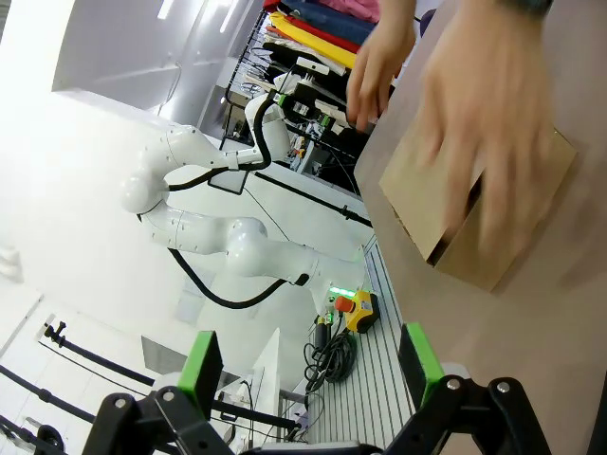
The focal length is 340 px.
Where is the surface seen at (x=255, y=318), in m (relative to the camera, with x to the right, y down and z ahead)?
(-0.332, 0.578, 2.285)

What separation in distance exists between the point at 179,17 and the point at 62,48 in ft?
6.43

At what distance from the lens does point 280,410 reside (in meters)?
0.99

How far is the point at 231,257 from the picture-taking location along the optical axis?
0.84 meters

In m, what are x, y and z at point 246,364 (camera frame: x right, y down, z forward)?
(-0.450, 1.016, 2.507)

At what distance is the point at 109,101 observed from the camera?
1822mm

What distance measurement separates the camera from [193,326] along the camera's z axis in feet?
7.99

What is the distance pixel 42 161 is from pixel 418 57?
7.510 feet

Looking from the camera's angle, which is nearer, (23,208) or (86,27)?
(86,27)

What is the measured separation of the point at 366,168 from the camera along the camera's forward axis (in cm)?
89.2

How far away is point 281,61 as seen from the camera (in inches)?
71.03

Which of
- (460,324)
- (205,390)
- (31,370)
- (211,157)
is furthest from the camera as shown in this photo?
(31,370)

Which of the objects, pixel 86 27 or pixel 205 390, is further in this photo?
pixel 86 27

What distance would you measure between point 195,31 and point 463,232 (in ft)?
14.96

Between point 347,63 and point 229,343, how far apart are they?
203.4 cm

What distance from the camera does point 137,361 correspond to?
2.42 metres

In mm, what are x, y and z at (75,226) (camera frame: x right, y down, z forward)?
(-1602, -52, 2036)

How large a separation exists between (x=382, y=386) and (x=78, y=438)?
222.1 centimetres

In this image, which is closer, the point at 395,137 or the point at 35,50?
the point at 395,137

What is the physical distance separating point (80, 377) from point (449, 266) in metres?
2.76

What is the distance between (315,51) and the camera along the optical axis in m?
1.66

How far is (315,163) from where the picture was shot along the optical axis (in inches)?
132.22

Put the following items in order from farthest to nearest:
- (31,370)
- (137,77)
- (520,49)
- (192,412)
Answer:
(137,77) → (31,370) → (520,49) → (192,412)
